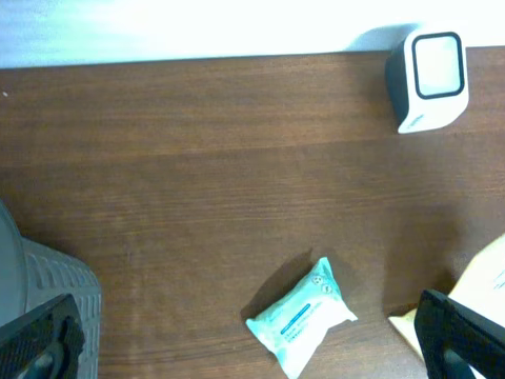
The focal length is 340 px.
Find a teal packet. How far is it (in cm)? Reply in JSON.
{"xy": [289, 326], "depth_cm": 41.6}
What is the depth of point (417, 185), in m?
0.498
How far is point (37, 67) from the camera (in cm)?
49.7
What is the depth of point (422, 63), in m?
0.453
